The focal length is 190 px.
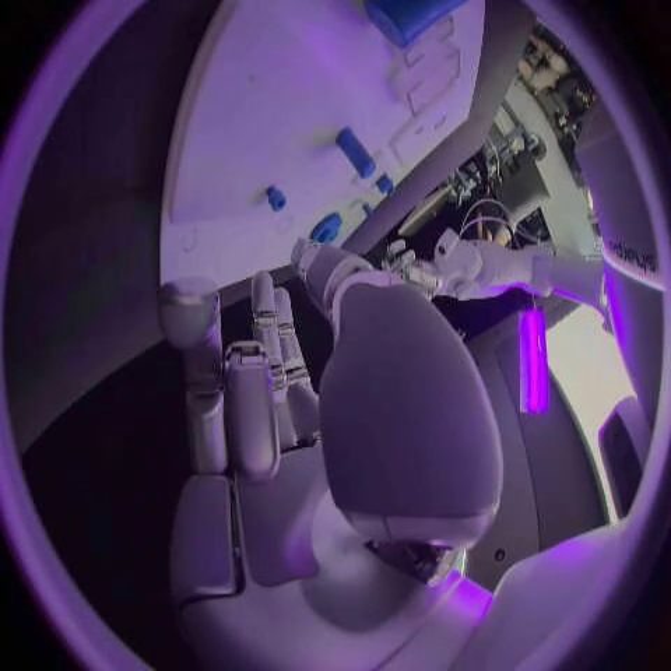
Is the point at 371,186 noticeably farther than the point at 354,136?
Yes

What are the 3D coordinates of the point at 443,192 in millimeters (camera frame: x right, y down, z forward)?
(1006, -1022, 1317)

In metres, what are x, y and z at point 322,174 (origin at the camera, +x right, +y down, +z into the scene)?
(-0.009, -0.139, 0.175)

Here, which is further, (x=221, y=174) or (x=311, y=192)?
(x=311, y=192)

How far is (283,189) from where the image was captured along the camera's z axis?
0.518 ft

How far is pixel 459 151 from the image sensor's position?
0.358 metres

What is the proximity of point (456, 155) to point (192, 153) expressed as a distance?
0.633 metres

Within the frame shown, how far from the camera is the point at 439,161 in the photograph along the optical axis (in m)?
0.349

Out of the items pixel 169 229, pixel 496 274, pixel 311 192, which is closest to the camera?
pixel 169 229

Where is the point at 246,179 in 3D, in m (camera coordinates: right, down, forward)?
(-0.065, -0.097, 0.119)

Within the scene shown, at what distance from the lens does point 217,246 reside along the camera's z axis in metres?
0.156

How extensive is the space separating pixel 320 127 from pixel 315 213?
4.68 inches

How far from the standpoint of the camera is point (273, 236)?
21.8 cm

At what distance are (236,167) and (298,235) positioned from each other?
16.0 cm

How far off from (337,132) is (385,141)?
89 millimetres

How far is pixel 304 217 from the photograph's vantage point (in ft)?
0.748

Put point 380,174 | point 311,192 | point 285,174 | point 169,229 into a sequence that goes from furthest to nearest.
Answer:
point 380,174 > point 311,192 > point 285,174 > point 169,229

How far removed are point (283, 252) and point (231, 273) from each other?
8.8 centimetres

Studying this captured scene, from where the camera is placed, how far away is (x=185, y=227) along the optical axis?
0.107 meters

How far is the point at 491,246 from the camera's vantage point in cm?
31.4

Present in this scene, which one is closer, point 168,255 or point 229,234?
point 168,255

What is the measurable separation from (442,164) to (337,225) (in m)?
0.379

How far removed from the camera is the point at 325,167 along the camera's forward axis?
0.168m
